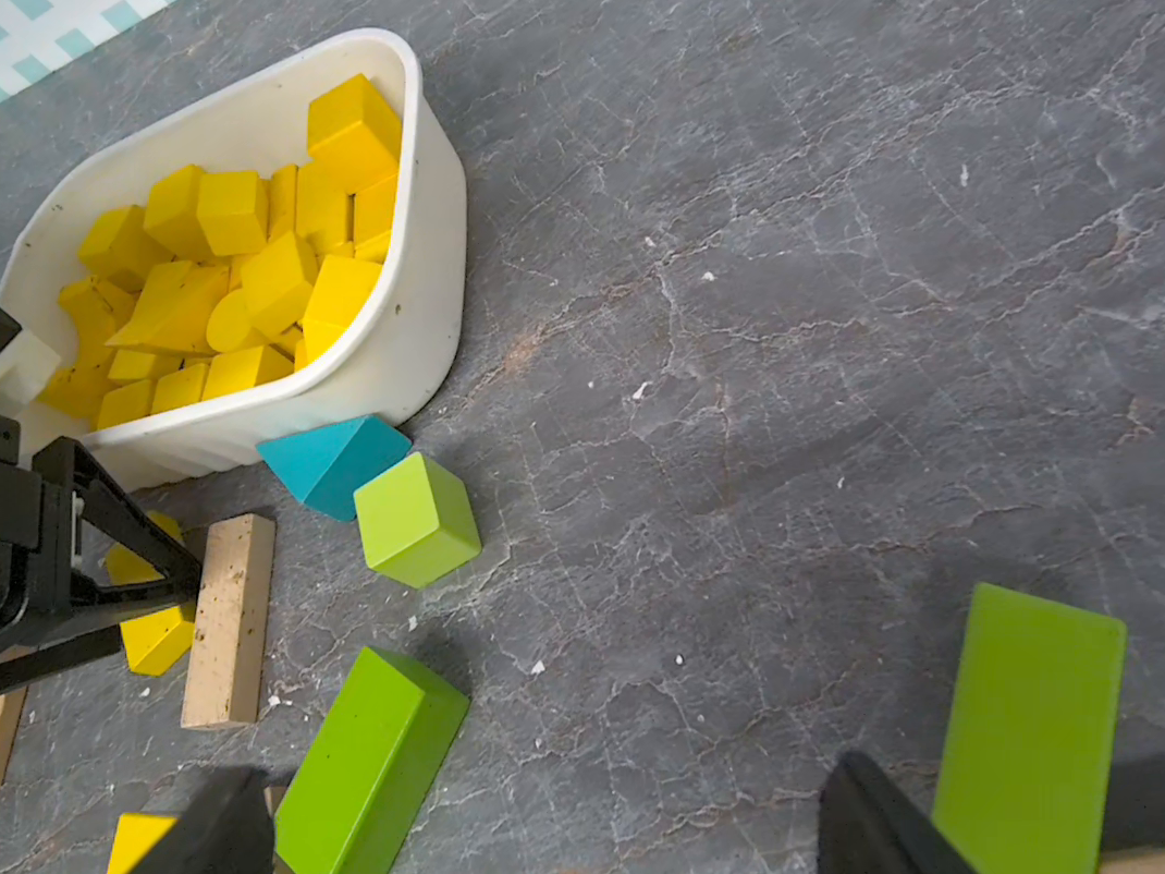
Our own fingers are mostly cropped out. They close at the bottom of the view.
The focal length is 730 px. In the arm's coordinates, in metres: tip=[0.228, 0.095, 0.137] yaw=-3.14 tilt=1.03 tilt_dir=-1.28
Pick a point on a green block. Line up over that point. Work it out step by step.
Green block: pixel (1042, 665)
Where the gripper would land: (742, 834)
Offset right in the image ~ 0.075 m
Offset up in the image ~ 0.031 m
Image right, in the arm's axes = (cos(yaw), sin(yaw)) = (cos(-3.14), sin(-3.14)) = (-1.000, -0.002)
Image up, in the arm's axes = (-sin(yaw), cos(yaw)) = (0.002, -1.000)
Move = offset right * image right + offset up * image up = 0.075 * (-1.000, -0.002) + 0.031 * (0.002, -1.000) = (-0.075, -0.031) m
Target = tip + move = (0.228, 0.095) + (-0.075, -0.031) = (0.153, 0.064) m
Length of the move = sqrt((-0.075)**2 + (-0.031)**2) = 0.081 m
Lined up already (within 0.02 m)? 0.081 >= 0.02, so no
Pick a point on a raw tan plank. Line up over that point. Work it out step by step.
Raw tan plank: pixel (221, 696)
Where the gripper would land: (742, 834)
Offset right in the image ~ -0.183 m
Offset up in the image ~ 0.040 m
Image right, in the arm's axes = (cos(yaw), sin(yaw)) = (cos(-3.14), sin(-3.14)) = (-1.000, -0.002)
Image up, in the arm's axes = (-sin(yaw), cos(yaw)) = (0.002, -1.000)
Move = offset right * image right + offset up * image up = -0.183 * (-1.000, -0.002) + 0.040 * (0.002, -1.000) = (0.183, -0.040) m
Target = tip + move = (0.228, 0.095) + (0.183, -0.040) = (0.411, 0.055) m
Length of the move = sqrt(0.183**2 + (-0.040)**2) = 0.187 m
Lined up already (within 0.02 m)? 0.187 >= 0.02, so no
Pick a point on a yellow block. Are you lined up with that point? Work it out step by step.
Yellow block: pixel (352, 124)
Where the gripper would land: (742, 834)
Offset right in the image ~ -0.119 m
Offset up in the image ~ 0.242 m
Image right, in the arm's axes = (cos(yaw), sin(yaw)) = (cos(-3.14), sin(-3.14)) = (-1.000, -0.002)
Image up, in the arm's axes = (-sin(yaw), cos(yaw)) = (0.002, -1.000)
Move = offset right * image right + offset up * image up = -0.119 * (-1.000, -0.002) + 0.242 * (0.002, -1.000) = (0.119, -0.242) m
Target = tip + move = (0.228, 0.095) + (0.119, -0.242) = (0.347, -0.147) m
Length of the move = sqrt(0.119**2 + (-0.242)**2) = 0.270 m
Lined up (within 0.02 m)? 0.270 >= 0.02, so no
